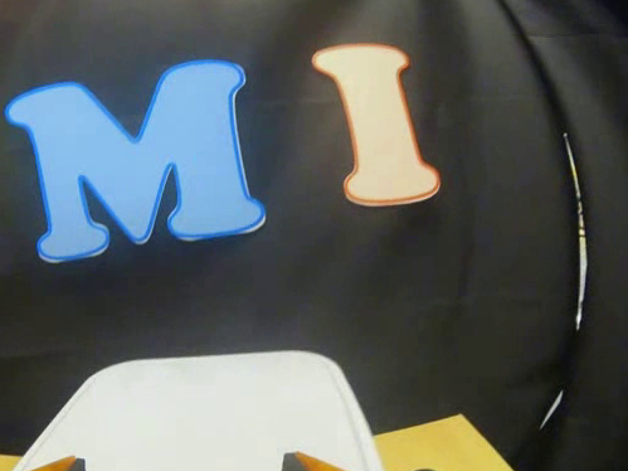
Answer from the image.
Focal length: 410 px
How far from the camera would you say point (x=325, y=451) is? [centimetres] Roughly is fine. 19 centimetres
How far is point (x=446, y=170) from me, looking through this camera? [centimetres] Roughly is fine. 64 centimetres
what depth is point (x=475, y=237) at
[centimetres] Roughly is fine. 66 centimetres
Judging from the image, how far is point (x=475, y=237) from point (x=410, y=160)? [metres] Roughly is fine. 0.18 metres
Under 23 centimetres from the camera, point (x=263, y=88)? no
